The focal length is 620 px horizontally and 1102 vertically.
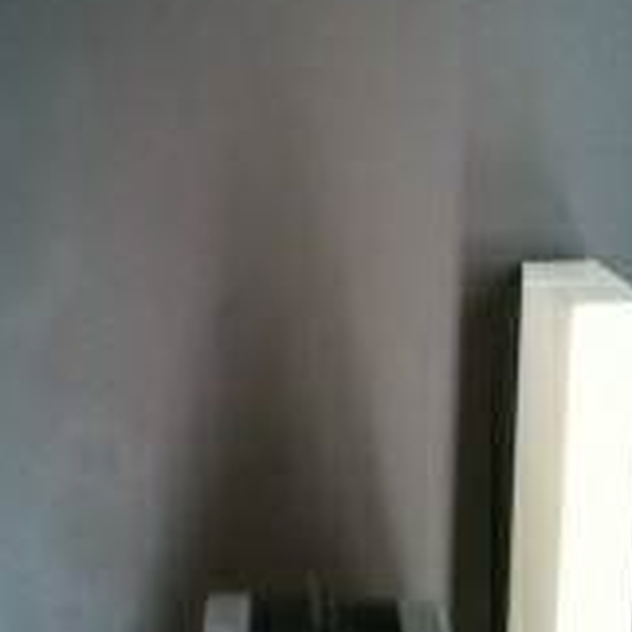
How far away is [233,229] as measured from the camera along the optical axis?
17.4 centimetres

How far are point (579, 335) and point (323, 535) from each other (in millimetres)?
78

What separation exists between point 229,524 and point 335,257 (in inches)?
2.19

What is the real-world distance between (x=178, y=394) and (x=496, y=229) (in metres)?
0.10

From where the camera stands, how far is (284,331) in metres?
0.18

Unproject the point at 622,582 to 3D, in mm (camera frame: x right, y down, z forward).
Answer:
(79, 39, 167)

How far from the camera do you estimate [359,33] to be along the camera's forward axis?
170 mm

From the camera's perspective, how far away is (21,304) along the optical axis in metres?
0.17

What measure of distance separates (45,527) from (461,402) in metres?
0.13

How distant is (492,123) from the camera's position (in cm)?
17.8

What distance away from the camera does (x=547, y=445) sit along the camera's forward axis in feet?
0.56

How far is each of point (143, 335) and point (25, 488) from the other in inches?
1.73

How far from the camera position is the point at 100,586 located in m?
0.18

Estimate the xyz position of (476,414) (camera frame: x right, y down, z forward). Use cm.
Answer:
(4.8, 1.7, 18.9)

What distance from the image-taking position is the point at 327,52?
0.559 ft

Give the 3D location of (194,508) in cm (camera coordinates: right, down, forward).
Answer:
(-3.7, 3.3, 18.4)

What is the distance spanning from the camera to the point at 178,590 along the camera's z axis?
0.19 m

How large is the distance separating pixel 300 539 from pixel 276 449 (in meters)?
0.02
